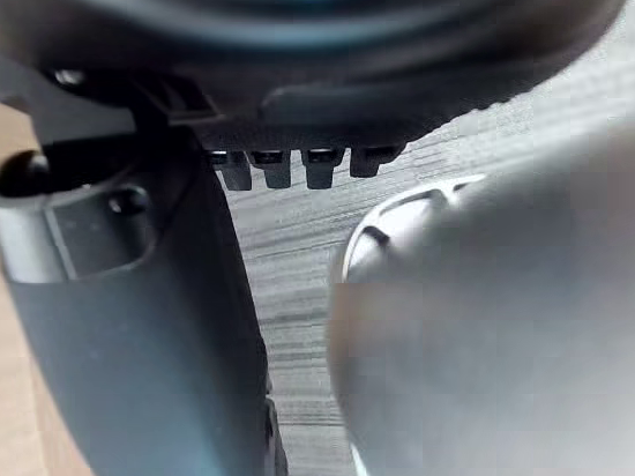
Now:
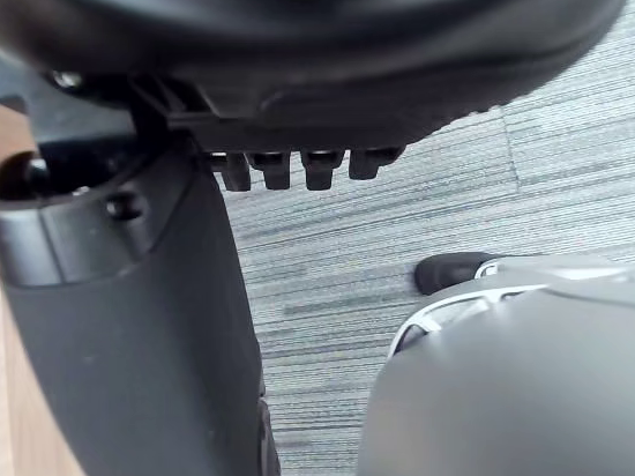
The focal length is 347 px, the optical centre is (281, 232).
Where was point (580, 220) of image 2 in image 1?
hidden
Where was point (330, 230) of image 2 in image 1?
[263, 256]
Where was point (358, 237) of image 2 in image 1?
[285, 262]
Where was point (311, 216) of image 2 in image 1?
[248, 243]
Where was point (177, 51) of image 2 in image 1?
on the gripper
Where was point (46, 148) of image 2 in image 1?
on the gripper
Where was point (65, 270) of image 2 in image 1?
on the gripper
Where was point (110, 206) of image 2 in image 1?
on the gripper
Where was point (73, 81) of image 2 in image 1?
on the gripper
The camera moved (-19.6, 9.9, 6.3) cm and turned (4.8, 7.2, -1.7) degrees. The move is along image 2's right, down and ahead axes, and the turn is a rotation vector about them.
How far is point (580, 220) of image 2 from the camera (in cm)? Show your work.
Match in image 1: hidden, so can't triangulate
Depth by eye ≈ 47.1 cm
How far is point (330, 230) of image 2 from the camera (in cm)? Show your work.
Match in image 1: (263, 256)
Lens distortion: small
With the camera's turn undone = (263, 256) rotated by (-4.8, -7.2, 1.7) degrees = (217, 285)
Disparity in x = 217 - 330 = -113 px
Pixels from centre = 217 - 281 = -64 px
Depth = (focal length × move right - pixels from centre × move ahead) / disparity = (347 × (-19.6) - (-64) × 6.3) / (-113) = (-6801.2 - (-403.2)) / (-113) = -6398 / (-113) = 56.6 cm
